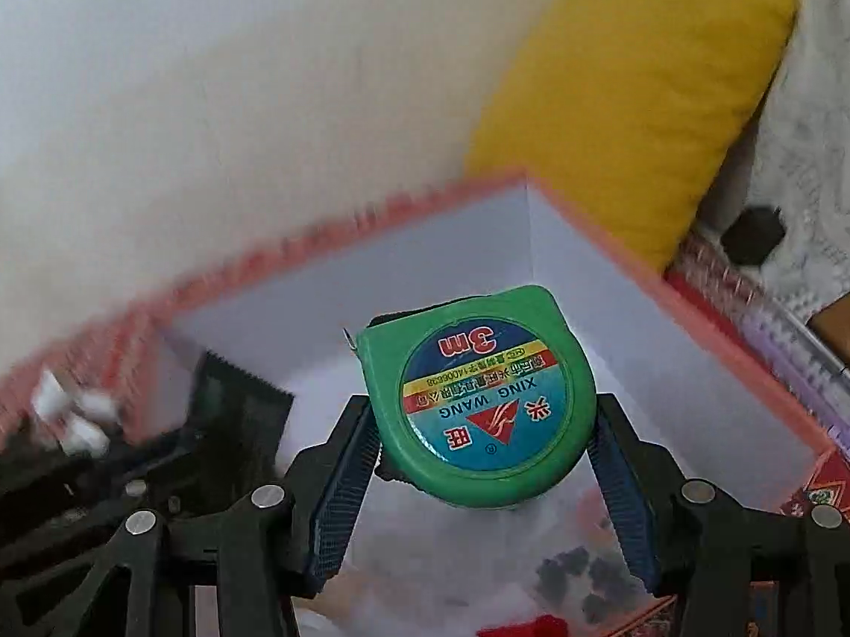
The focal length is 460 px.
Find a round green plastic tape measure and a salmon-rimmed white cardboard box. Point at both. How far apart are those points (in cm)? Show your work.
Round green plastic tape measure: pixel (482, 398), depth ≈ 10.1 cm
Salmon-rimmed white cardboard box: pixel (716, 349), depth ≈ 22.3 cm
Offset in the image plane ≈ 12.7 cm
Depth offset = 22.3 − 10.1 = 12.2 cm
Total distance = √(offset in the image plane² + depth offset²) = √(12.7² + 12.2²) = 17.6 cm
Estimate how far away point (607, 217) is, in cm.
43.9
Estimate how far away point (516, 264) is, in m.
0.42
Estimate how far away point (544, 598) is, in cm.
23.1
